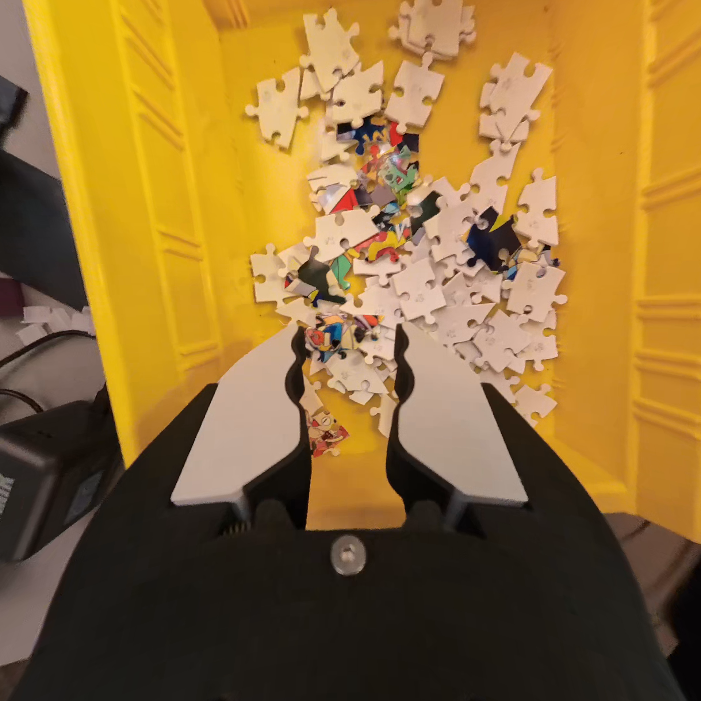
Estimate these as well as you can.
Query: how far away is the surface at (440, 318) from the camera in this shot
(Unit: centimetres) Number only.
Result: 17.6
Query: how far away is the surface at (197, 98) from the camera in this shot
(Unit: centimetres) Number only.
Result: 13.9
Query: how far away is the surface at (133, 268) from the camera in this shot
(Unit: centimetres) Number only.
Result: 9.9
Query: how far away is the surface at (338, 435) from the camera in this shot
(Unit: centimetres) Number only.
Result: 19.3
Query: how far away is the surface at (552, 431) from the camera in this shot
(Unit: centimetres) Number only.
Result: 19.0
